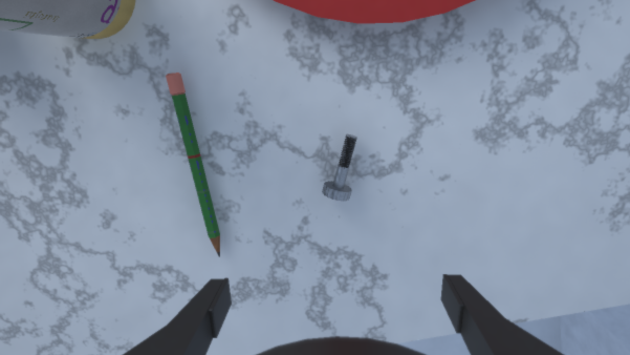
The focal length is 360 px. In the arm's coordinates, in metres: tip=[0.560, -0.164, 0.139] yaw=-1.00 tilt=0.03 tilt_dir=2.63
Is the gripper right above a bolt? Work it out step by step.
Bolt: at (338, 185)
Spot straight below the gripper: (338, 180)
Gap right in the picture ≈ -0.001 m
Gap up in the picture ≈ -0.003 m
Picture right, in the arm's axes = (cos(yaw), sin(yaw)) = (cos(-1.00), sin(-1.00)) = (0.540, -0.841)
Picture up, in the arm's axes = (-sin(yaw), cos(yaw)) = (0.841, 0.540)
Move = gap right · picture right + gap up · picture up = -0.001 · (0.540, -0.841) + (-0.003) · (0.841, 0.540) = (-0.003, -0.001) m
New position = tip + move = (0.560, -0.164) + (-0.003, -0.001) = (0.557, -0.165) m
Distance to move = √((-0.003)² + (-0.001)²) = 0.003 m
Lined up (within 0.02 m)? 0.003 < 0.02, so yes
